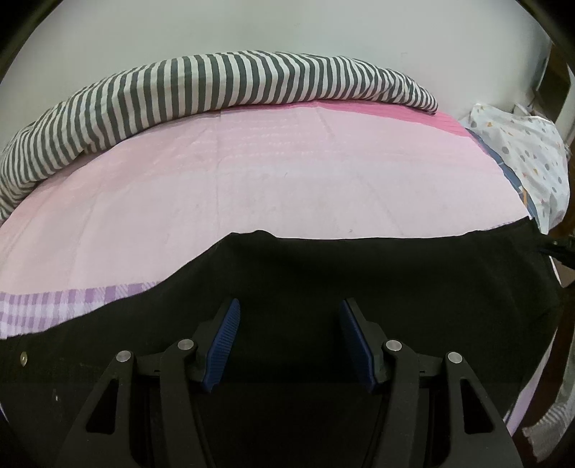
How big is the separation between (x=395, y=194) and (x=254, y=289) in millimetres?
172

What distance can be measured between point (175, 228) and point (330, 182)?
0.474ft

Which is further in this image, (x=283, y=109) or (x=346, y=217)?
(x=283, y=109)

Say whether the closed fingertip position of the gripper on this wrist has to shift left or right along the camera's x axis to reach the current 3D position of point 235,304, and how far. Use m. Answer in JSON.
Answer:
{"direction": "left", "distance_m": 0.027}

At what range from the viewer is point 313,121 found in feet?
0.879

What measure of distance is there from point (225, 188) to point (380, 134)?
236 millimetres

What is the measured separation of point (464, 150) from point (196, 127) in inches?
19.44

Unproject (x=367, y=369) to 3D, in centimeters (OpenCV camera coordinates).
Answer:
(2.8, 4.4, 6.5)

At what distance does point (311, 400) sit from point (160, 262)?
137 millimetres

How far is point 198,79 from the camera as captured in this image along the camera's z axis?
20.3 centimetres

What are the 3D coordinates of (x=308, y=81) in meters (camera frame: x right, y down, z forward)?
(0.031, -0.243, 0.266)

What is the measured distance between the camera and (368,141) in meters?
0.256

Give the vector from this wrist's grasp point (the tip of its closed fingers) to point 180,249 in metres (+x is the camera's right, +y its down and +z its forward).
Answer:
(-0.080, -0.031, 0.022)

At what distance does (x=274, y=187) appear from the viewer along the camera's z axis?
19.2 centimetres

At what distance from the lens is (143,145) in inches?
8.41

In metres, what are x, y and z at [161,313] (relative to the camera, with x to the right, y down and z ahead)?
(-0.074, 0.040, 0.109)

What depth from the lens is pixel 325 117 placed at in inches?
10.99

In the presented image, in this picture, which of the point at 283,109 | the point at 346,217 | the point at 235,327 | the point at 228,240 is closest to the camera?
the point at 235,327

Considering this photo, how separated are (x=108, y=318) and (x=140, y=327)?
0.093 ft

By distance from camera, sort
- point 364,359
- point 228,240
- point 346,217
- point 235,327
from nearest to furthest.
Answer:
point 364,359 < point 235,327 < point 228,240 < point 346,217

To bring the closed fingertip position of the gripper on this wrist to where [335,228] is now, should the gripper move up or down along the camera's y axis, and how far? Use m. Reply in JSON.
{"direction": "up", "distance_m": 0.047}

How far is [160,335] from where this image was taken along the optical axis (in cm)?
10.2

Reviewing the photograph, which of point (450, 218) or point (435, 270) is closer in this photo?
point (435, 270)

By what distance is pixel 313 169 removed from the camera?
211 mm

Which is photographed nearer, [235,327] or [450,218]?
[235,327]

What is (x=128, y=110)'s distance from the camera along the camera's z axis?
0.614ft

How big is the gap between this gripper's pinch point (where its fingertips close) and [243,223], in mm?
73
